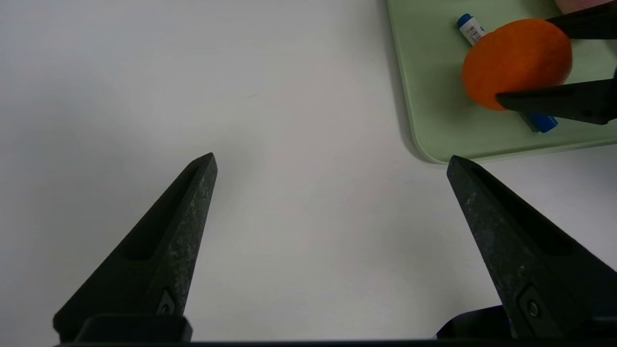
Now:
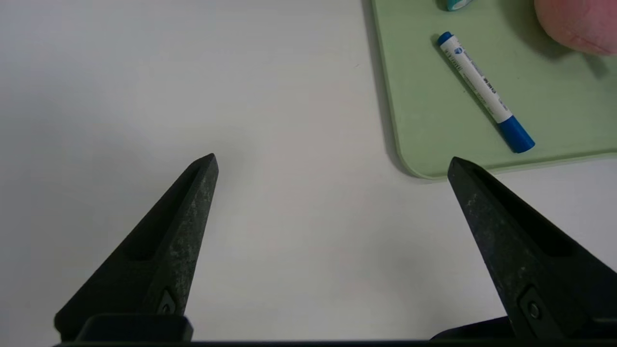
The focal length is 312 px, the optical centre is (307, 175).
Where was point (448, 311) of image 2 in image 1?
[465, 294]
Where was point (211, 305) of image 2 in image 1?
[232, 285]
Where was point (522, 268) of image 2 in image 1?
on the gripper
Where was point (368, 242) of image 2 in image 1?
[384, 225]
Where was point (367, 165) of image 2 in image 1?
[383, 149]
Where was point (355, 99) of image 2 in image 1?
[371, 84]
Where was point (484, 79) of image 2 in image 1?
hidden
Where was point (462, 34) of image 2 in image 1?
[482, 14]
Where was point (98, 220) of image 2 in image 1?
[125, 202]
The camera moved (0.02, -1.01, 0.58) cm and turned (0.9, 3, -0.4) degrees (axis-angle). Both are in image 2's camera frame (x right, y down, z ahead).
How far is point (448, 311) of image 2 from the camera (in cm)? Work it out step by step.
Same point in image 1: (465, 294)
Lens distortion: small
With the camera's turn undone = (465, 294) rotated by (-0.9, -3, 0.4) degrees = (445, 298)
Disparity in y = 298 - 311 = -13 px
Pixels from centre = 298 - 175 = 123 px
Depth = (focal length * move down - pixels from centre * move ahead) / disparity = (312 * (-1.01) - 123 * 0.58) / (-13) = (-315.12 - 71.34) / (-13) = -386.46 / (-13) = 29.7 cm
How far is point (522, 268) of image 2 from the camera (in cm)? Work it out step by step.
Same point in image 1: it moves with the camera, so can't triangulate
Estimated depth ≈ 8.0 cm
